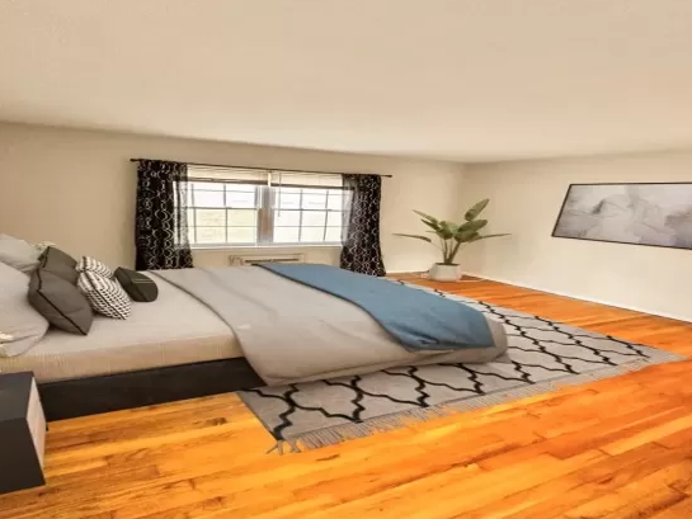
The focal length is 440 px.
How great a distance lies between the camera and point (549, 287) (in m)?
5.88

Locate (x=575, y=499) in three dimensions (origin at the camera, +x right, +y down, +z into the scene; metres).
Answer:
(0.89, 0.93, 1.65)

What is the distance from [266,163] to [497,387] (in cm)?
408

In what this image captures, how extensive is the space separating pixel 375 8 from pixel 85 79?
1974mm

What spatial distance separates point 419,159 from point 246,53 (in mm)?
4660

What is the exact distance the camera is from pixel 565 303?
5138 millimetres

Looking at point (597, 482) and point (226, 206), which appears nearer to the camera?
point (597, 482)

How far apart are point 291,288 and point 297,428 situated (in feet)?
4.57

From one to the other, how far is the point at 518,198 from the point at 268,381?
510 cm

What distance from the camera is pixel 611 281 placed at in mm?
5138

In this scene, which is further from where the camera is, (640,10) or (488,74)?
(488,74)

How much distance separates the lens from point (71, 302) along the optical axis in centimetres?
224

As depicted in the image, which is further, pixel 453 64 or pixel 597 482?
pixel 453 64

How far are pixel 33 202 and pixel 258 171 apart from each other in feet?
7.65

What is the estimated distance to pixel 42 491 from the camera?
5.43 feet

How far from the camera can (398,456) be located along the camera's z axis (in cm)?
193

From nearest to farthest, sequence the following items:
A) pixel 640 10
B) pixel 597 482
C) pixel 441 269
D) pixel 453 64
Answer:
pixel 640 10 < pixel 597 482 < pixel 453 64 < pixel 441 269

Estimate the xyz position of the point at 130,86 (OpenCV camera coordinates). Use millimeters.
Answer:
(-1317, -1060, 2799)

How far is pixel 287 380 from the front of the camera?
2480 mm

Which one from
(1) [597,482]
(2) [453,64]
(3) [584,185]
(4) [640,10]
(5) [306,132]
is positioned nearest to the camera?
(4) [640,10]

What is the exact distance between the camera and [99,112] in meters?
3.68

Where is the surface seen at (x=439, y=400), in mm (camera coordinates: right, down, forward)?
(537, 799, 2459)

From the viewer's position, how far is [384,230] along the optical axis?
6595mm
